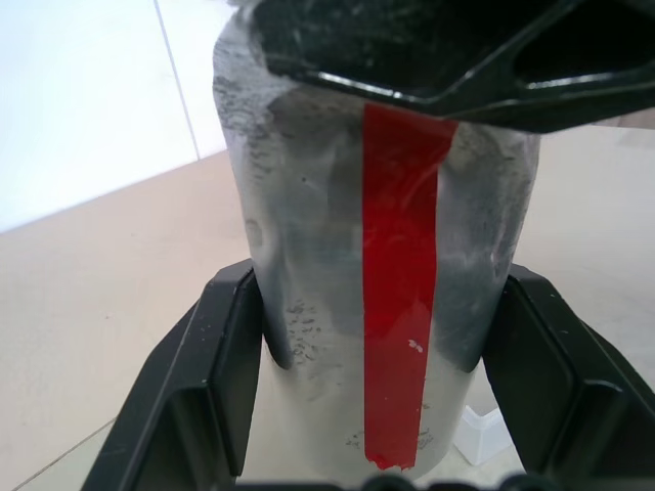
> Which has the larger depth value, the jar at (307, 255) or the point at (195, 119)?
point at (195, 119)
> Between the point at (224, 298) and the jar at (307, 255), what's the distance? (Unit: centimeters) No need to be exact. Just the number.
2
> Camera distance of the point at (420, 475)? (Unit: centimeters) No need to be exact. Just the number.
10
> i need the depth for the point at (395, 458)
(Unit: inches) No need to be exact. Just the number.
4
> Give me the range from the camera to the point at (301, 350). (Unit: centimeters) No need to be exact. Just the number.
8
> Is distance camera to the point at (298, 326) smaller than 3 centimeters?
no
